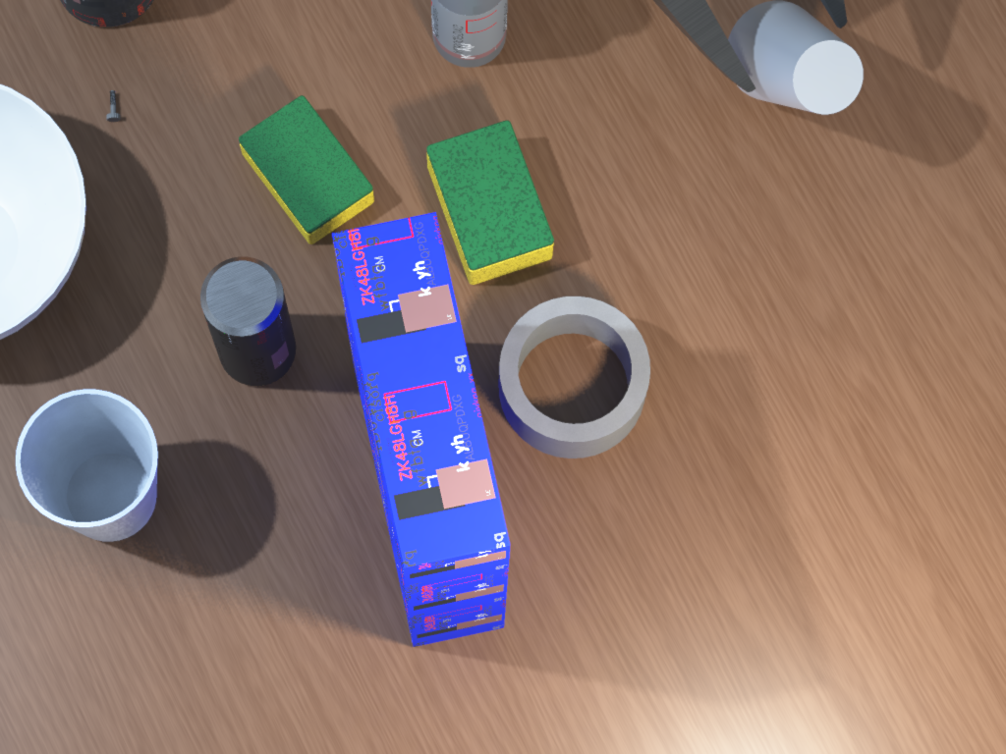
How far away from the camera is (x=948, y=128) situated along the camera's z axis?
187.3 centimetres

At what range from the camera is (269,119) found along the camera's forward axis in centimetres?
183.6

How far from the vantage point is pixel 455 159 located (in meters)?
1.821

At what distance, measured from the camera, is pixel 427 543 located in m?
1.506

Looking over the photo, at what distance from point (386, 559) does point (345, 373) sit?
0.132 m

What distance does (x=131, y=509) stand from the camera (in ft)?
5.516

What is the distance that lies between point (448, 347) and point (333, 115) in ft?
1.260

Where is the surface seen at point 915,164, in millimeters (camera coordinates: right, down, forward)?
(288, -149, 1866)

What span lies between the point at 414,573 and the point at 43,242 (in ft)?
1.485

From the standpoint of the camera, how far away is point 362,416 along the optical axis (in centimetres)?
181.5

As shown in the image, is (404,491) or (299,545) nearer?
(404,491)

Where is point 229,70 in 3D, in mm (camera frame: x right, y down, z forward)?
(-193, -216, 1878)

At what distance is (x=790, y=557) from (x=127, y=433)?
0.450 meters

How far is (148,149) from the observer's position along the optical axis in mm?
1862

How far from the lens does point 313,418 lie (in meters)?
1.814

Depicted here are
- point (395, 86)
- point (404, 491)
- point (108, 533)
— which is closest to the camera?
point (404, 491)

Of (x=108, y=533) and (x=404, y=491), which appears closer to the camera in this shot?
(x=404, y=491)
